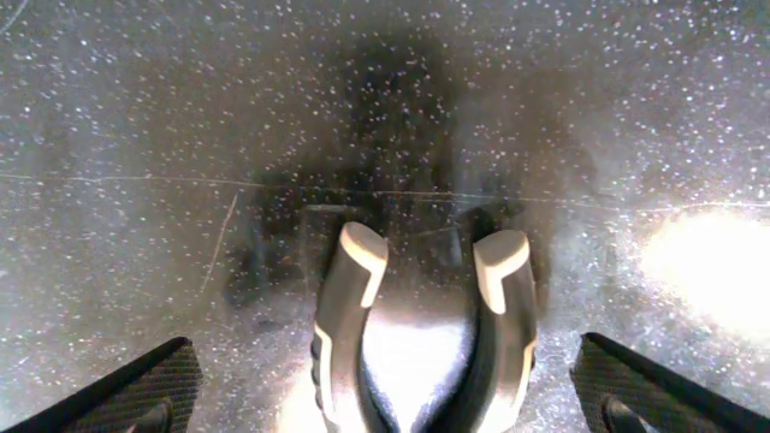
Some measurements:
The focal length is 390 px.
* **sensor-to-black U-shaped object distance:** 4.0 inches
